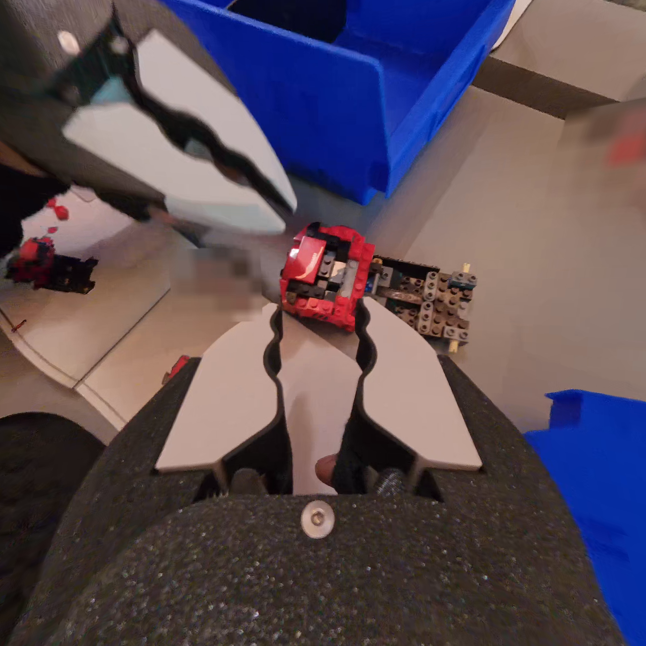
Q1. Looking at this photo, what's the depth of the blue plastic bin at (350,93) in cm? Answer in JSON.
A1. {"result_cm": 14.2}

Q2. If I'm looking through this camera, how far away is pixel (600,459) in cm? Answer in JSON.
A2. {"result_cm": 11.2}

Q3. Need the closer of pixel (114,545) and pixel (355,294) to the camera. Answer in JSON.
A3. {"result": "pixel (114,545)"}

Q4. Out of pixel (639,64) and pixel (547,297), which is closer in? Answer in JSON.
A4. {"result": "pixel (547,297)"}

Q5. What's the depth of the grey table at (513,263) in this frame in cm? Answer in JSON.
A5. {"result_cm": 21.1}

Q6. Estimate the camera's range to pixel (531,79). I need it in cm. Answer in JSON.
A6. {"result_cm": 27.3}

Q7. Depth of pixel (103,324) from the viewer in cm? Answer in JSON.
A7. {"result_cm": 19.6}

